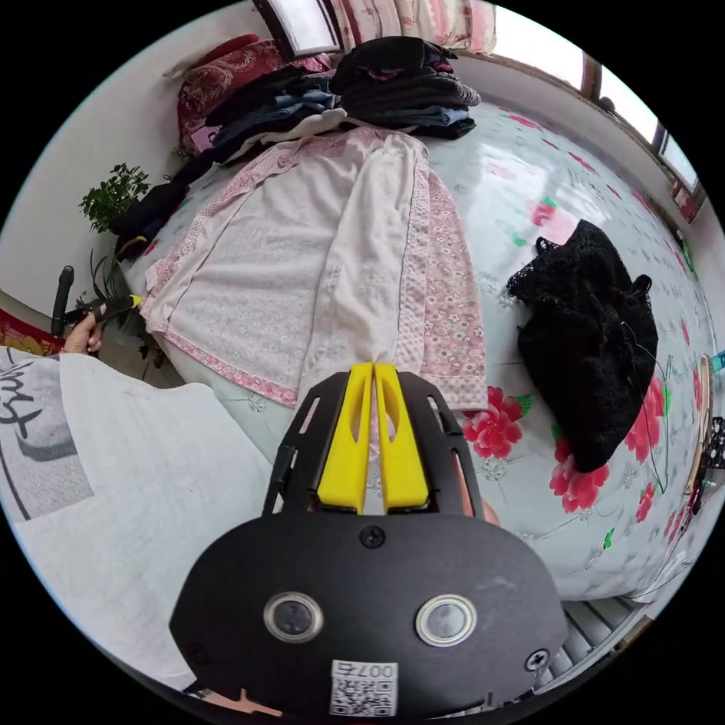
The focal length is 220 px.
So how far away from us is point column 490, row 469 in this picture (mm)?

218 mm.

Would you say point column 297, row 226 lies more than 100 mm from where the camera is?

Yes.

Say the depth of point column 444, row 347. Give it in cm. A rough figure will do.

25 cm.

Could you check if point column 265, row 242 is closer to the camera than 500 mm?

Yes.

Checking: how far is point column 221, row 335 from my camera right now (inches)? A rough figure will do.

12 in.

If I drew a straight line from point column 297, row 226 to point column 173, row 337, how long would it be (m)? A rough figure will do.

0.31 m.

